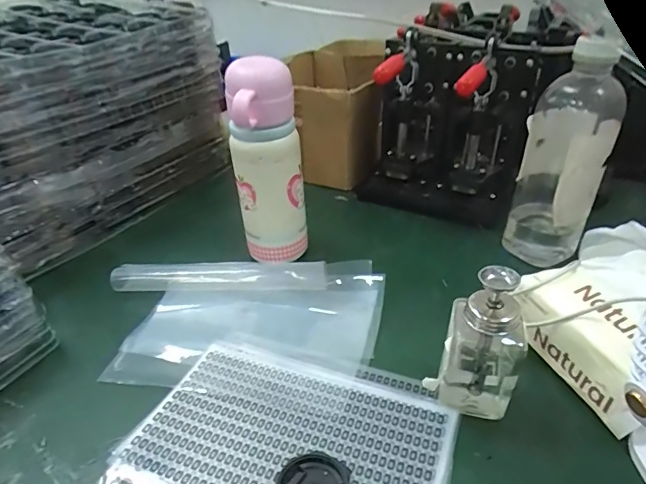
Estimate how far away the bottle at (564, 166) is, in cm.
49.7
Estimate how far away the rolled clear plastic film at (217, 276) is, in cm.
49.8
